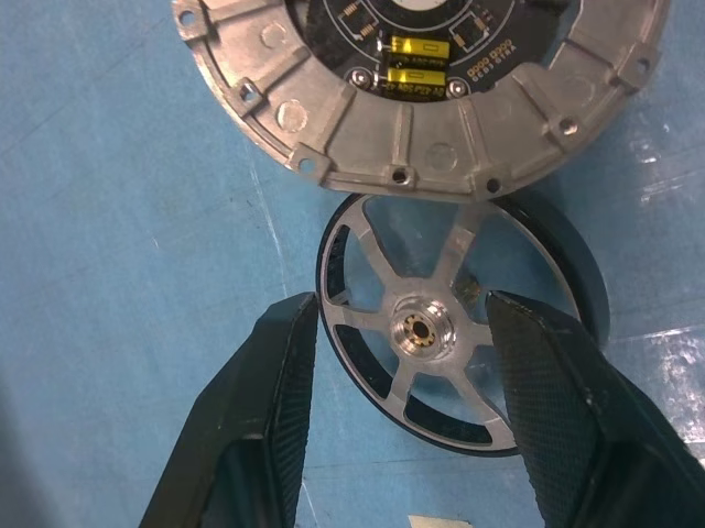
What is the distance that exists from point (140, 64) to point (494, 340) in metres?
0.179

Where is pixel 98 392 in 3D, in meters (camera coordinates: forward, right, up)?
(0.251, -0.151, -0.073)

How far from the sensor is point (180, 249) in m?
0.195

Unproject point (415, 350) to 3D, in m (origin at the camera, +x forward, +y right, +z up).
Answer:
(0.124, 0.018, -0.024)

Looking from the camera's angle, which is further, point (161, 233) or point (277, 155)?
point (161, 233)

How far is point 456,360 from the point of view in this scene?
0.393 feet

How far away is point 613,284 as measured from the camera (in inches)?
4.91

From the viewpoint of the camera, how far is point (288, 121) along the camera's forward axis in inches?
3.35

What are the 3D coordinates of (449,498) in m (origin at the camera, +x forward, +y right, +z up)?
(0.160, 0.036, -0.086)

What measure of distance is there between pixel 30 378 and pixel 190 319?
16.4cm

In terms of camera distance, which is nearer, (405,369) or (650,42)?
(650,42)

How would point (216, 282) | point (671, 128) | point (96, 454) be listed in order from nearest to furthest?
point (671, 128), point (216, 282), point (96, 454)

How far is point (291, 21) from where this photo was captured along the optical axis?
0.082 metres

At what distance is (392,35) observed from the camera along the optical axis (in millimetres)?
84

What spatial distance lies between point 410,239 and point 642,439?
87mm

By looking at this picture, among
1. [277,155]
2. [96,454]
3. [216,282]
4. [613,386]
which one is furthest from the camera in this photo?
[96,454]

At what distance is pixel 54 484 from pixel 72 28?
301 millimetres

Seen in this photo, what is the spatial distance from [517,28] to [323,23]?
0.123ft

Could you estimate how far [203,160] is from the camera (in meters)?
0.178

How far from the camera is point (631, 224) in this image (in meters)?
0.120

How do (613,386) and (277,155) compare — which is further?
(277,155)

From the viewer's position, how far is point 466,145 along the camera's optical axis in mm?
81

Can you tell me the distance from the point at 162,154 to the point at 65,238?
8.9 centimetres
